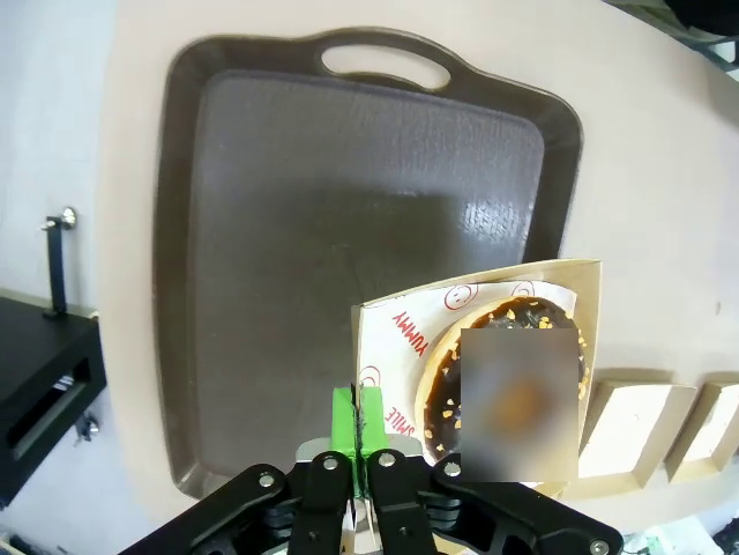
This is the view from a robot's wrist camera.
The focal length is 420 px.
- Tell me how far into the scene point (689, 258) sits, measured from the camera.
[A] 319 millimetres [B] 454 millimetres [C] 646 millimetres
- A
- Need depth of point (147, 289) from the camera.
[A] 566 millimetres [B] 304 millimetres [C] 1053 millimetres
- B
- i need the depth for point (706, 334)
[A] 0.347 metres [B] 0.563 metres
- A
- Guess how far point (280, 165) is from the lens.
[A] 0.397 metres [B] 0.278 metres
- B
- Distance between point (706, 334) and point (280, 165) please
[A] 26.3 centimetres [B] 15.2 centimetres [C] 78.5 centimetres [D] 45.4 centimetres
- D
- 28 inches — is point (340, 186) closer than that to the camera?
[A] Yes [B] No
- A
